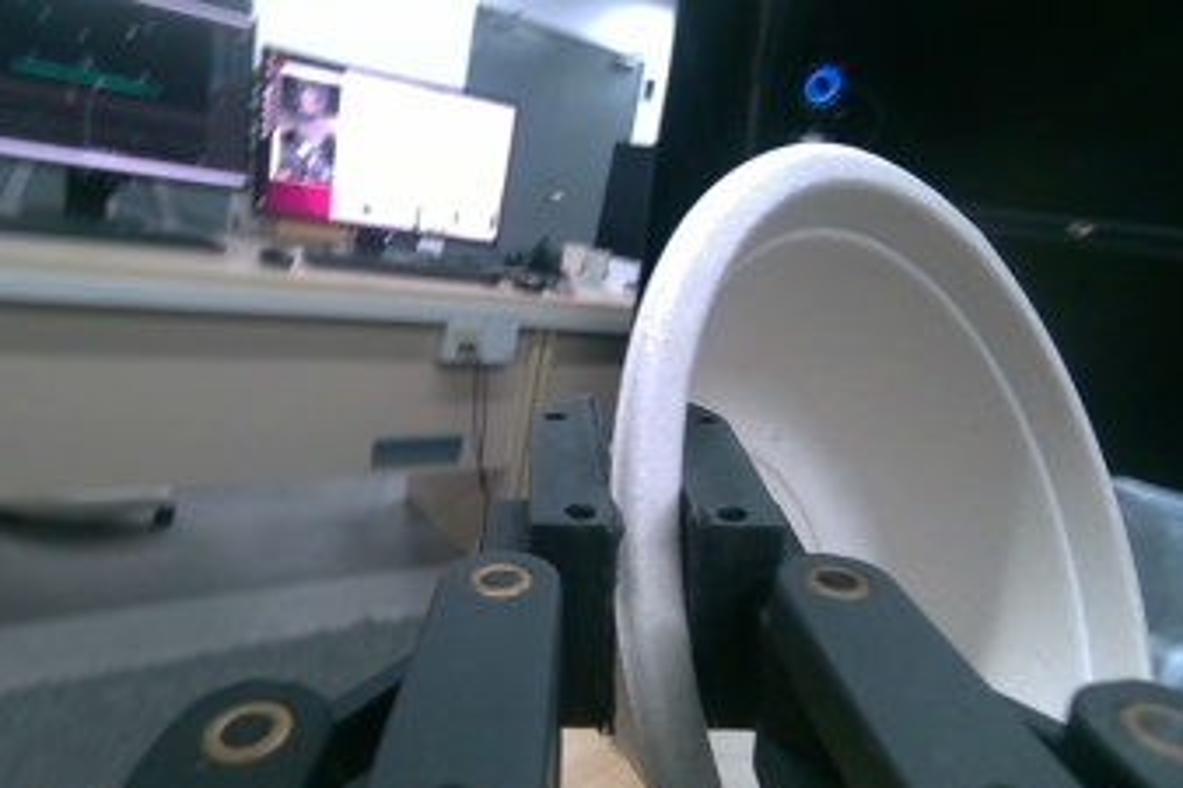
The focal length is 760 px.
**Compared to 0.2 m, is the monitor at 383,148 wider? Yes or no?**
Yes.

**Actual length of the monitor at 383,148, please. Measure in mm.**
591

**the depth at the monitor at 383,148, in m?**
1.744

